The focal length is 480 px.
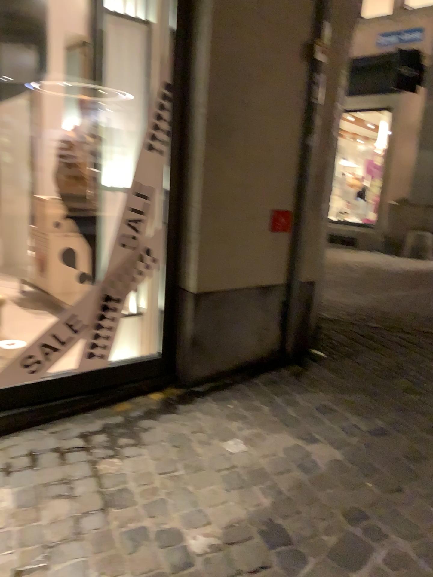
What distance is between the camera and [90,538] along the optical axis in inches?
60.7

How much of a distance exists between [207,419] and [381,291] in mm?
2727

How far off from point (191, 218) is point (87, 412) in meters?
1.06

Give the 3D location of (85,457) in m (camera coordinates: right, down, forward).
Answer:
(-0.52, 0.71, 1.93)

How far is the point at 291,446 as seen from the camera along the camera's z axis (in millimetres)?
2023

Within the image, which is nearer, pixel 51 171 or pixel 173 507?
pixel 173 507

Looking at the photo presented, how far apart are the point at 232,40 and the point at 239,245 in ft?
3.31

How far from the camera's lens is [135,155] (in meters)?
2.27

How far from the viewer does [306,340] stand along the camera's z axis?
3.07 m

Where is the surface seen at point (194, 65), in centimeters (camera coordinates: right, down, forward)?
(-10, -100, 221)

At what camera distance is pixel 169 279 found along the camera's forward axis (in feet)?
8.18

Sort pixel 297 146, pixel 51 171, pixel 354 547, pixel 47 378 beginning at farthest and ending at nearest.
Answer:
pixel 51 171 > pixel 297 146 > pixel 47 378 > pixel 354 547

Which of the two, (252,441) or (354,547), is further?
(252,441)

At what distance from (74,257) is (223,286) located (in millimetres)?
2101

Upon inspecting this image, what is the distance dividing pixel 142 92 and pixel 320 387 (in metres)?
1.71

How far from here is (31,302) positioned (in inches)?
162

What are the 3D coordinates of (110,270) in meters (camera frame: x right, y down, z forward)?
(-0.50, -0.06, 2.29)

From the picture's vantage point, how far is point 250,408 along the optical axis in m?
2.33

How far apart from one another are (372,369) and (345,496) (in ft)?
3.45

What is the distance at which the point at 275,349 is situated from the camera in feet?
9.55

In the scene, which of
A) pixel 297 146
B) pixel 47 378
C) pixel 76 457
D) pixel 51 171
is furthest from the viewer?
pixel 51 171

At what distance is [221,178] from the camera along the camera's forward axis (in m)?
2.44

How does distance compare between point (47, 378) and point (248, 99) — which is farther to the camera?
point (248, 99)
